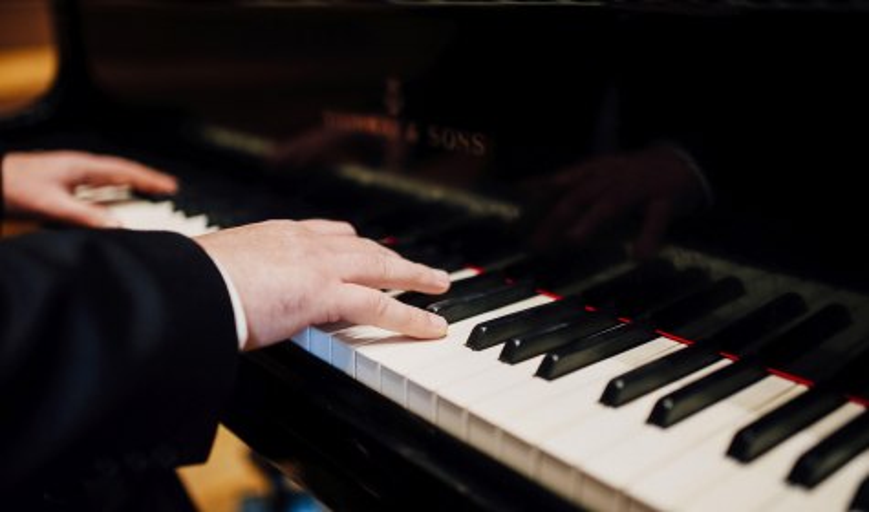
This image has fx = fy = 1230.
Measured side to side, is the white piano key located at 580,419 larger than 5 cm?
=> No.
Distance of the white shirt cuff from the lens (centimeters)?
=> About 69.2 cm.
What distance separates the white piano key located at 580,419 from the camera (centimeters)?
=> About 63.4 cm.
